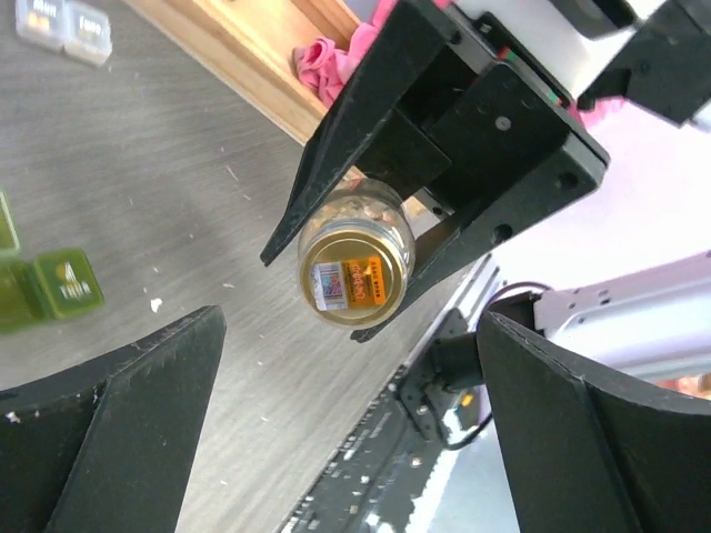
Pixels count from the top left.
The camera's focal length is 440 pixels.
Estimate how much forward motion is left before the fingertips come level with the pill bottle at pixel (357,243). Something like 0.020 m.
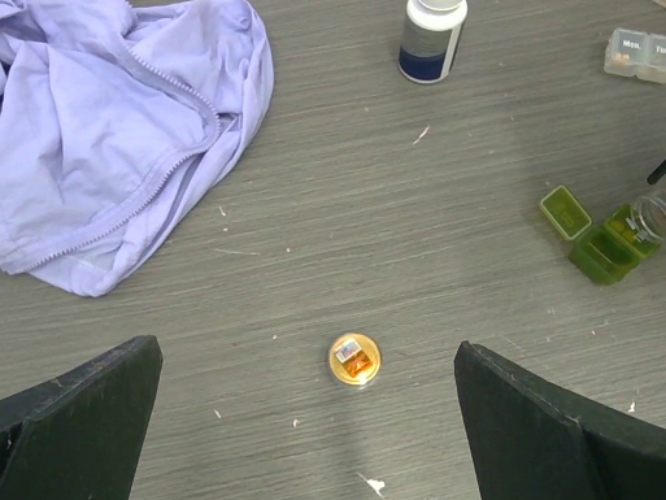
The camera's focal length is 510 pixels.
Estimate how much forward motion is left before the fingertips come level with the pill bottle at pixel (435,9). Something like 0.343 m.
